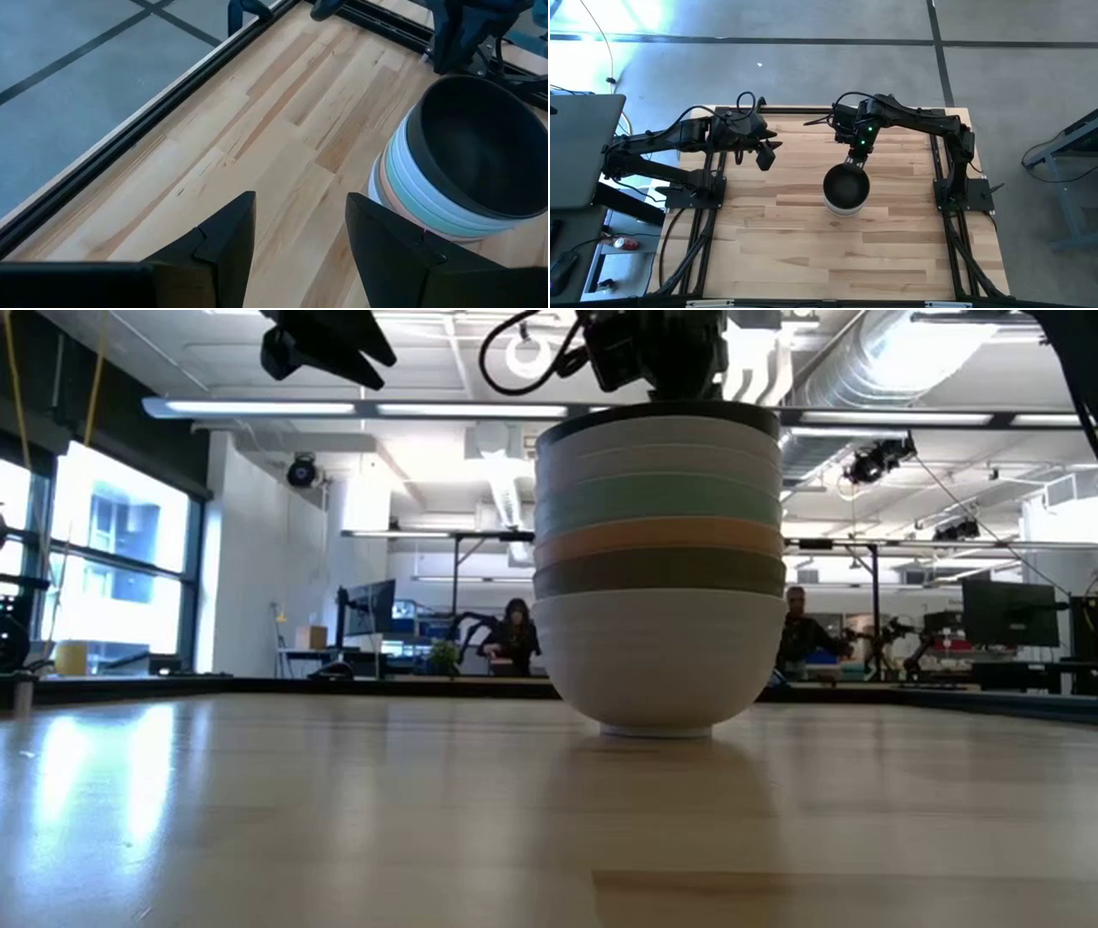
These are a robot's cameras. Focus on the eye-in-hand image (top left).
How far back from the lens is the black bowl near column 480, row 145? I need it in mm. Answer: Approximately 322 mm.
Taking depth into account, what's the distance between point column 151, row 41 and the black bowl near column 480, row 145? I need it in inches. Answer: They're about 77.8 in apart.
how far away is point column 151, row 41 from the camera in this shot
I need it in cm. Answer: 186.8 cm from the camera.
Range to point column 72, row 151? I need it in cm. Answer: Point column 72, row 151 sits about 140.2 cm away.
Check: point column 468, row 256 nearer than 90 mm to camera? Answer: Yes
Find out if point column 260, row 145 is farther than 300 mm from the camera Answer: Yes
